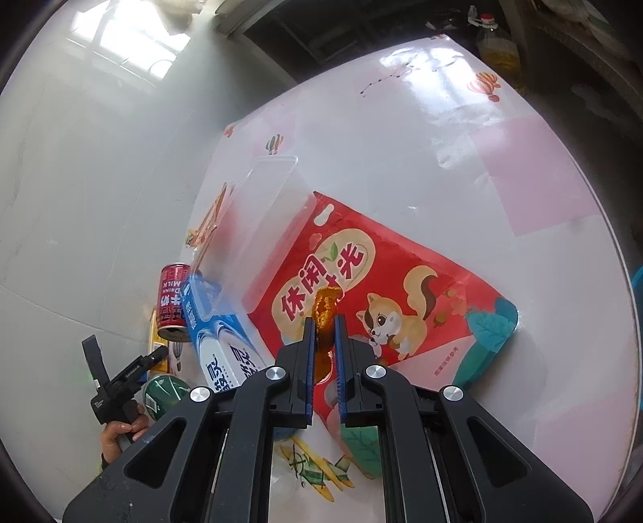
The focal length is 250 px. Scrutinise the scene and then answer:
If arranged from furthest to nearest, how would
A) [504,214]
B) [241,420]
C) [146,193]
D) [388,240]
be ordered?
1. [146,193]
2. [388,240]
3. [504,214]
4. [241,420]

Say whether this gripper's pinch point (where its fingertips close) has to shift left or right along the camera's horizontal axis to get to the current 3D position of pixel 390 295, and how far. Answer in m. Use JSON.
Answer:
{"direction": "right", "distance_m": 0.037}

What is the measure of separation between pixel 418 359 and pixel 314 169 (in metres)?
0.22

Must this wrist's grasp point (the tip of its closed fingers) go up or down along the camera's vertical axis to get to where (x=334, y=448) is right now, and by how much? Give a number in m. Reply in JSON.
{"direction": "down", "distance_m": 0.091}

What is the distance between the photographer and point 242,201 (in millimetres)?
331

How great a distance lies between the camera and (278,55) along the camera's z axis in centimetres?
83.3

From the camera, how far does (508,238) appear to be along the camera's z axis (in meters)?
0.12

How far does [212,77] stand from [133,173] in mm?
469

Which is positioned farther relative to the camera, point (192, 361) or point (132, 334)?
point (132, 334)

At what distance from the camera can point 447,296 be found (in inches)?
4.96

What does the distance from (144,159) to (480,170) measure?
2.058 feet

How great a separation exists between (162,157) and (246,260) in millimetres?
439

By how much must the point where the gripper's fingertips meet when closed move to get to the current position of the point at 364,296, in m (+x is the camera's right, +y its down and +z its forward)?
(0.022, -0.016, 0.032)

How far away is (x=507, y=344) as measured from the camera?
10.5 centimetres

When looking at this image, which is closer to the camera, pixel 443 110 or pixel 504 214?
pixel 504 214

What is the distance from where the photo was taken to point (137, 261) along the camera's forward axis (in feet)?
1.29

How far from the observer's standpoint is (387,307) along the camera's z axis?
0.15 metres

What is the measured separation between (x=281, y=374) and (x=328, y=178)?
204mm

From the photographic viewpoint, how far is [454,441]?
0.157ft

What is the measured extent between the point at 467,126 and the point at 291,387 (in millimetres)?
220

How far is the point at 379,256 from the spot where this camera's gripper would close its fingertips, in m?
0.07

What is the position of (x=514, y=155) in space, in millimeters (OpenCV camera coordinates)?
(134, -80, 130)

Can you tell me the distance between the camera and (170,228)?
0.46m

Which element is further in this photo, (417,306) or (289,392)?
(417,306)

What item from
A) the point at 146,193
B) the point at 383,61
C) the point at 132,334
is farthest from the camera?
the point at 146,193

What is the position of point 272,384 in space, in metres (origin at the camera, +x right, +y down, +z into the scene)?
(-0.019, 0.039, 0.072)

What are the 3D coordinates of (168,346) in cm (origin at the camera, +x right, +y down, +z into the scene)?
(-27.5, 14.0, 34.4)
